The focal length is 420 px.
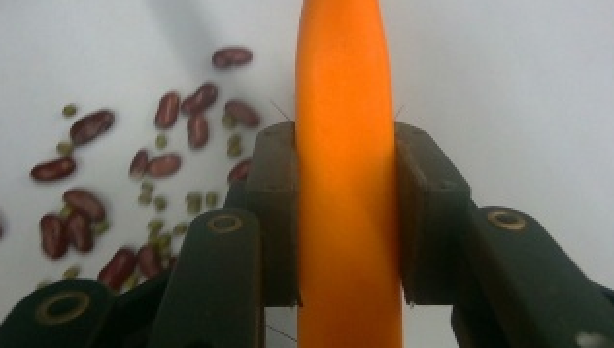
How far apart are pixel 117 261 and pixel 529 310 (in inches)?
5.36

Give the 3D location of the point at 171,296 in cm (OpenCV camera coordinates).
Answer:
(-1.8, 1.7, 5.7)

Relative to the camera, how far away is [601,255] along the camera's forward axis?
0.639 ft

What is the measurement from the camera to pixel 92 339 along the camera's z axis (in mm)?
55

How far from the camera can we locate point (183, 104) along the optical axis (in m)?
0.17

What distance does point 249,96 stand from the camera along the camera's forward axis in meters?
0.17

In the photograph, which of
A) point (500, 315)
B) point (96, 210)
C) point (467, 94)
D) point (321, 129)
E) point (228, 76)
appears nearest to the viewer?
point (500, 315)

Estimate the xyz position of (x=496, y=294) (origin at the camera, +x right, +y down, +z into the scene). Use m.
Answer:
(0.028, 0.018, 0.062)

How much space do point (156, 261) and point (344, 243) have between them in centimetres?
9.5

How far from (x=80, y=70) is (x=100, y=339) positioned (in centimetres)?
13.7

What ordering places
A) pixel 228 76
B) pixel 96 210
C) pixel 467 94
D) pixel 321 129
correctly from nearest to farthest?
pixel 321 129 → pixel 96 210 → pixel 228 76 → pixel 467 94

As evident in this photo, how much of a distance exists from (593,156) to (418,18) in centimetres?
10.9

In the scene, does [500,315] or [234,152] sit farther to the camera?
[234,152]

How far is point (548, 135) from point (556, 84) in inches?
1.11

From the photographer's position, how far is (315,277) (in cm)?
8.4

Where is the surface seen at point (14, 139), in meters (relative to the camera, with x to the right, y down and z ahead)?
(-0.107, -0.013, 0.154)

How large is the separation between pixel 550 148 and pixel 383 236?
0.15m

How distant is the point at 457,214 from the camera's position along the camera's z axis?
0.249 ft

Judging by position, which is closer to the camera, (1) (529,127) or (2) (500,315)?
(2) (500,315)

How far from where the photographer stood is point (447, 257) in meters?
0.08

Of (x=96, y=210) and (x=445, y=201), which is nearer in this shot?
(x=445, y=201)

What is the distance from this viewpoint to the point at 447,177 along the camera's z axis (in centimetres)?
7.8

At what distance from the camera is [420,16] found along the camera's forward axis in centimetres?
19.9
